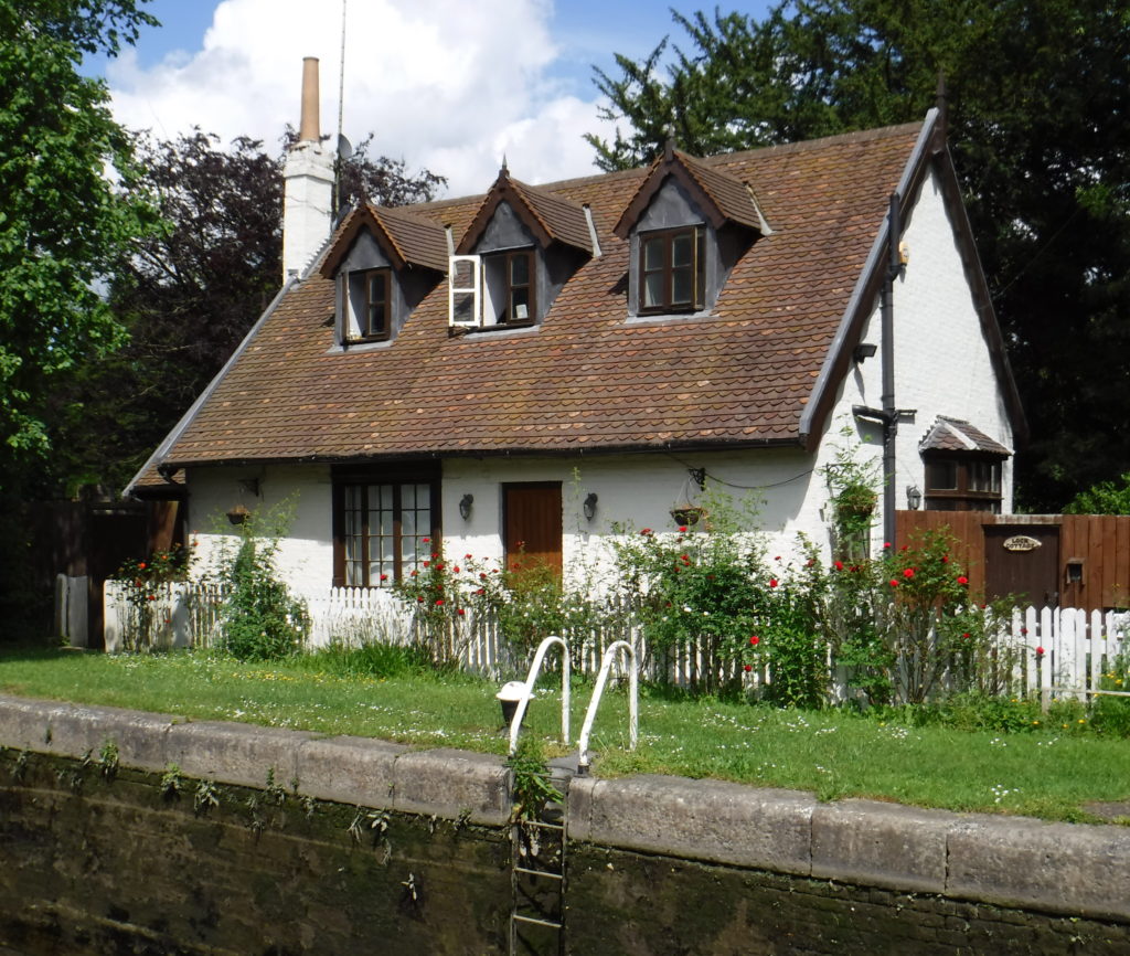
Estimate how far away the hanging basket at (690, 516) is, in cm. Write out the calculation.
Opposite edges: (672, 518), (705, 513)
True size: about 33.4 cm
Size in the image = sqrt((705 - 672)^2 + (518 - 513)^2) = 33 px
Focal length: about 1250 px
Distance from the camera = focal length * true size / size in the image = 1250 * 33.4 / 33 = 1265.2 cm
